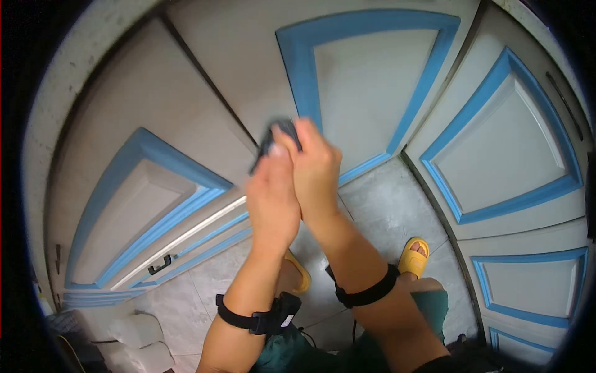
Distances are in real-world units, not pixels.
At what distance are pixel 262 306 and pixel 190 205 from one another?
17.5 centimetres

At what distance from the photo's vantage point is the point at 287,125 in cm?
18.7

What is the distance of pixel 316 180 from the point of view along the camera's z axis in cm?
19.6

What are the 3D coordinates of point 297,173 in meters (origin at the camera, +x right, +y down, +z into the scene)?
(-0.012, -0.023, 0.196)

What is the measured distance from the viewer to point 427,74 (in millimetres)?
233

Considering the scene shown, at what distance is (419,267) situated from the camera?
572 mm

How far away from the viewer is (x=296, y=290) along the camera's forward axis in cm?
62.5

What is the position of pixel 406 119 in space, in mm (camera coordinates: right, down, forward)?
(222, -173, 370)

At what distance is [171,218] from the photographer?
0.24 meters

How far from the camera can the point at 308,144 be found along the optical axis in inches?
7.46

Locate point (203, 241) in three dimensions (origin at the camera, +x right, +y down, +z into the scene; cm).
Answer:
(-26.0, 11.3, 40.6)

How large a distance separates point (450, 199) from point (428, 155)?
0.16 meters

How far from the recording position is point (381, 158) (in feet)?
1.80

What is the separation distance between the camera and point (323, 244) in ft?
0.70
